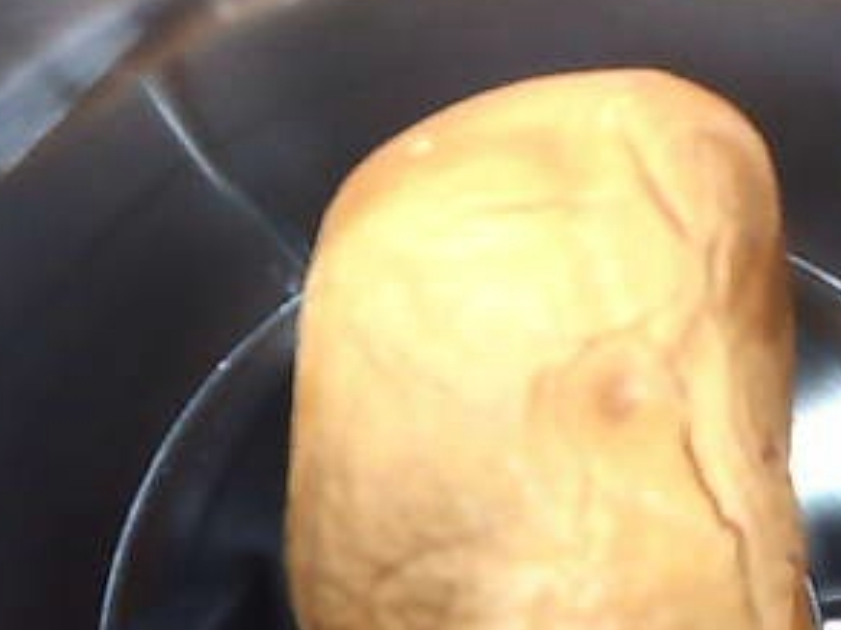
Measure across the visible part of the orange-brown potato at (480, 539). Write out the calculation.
Physical size ≈ 4.0 cm
Edges: (288, 554), (801, 515)
Apparent size = sqrt((801 - 288)^2 + (554 - 515)^2) = 514 px
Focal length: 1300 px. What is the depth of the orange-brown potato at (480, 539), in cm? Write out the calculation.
Depth = focal length * physical size / apparent size = 1300 * 4.0 / 514 = 10.1 cm
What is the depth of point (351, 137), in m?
0.128
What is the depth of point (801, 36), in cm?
12.0
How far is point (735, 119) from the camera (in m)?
0.109
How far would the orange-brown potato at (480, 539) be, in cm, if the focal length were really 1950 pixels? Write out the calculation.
Depth = focal length * physical size / apparent size = 1950 * 4.0 / 514 = 15.2 cm
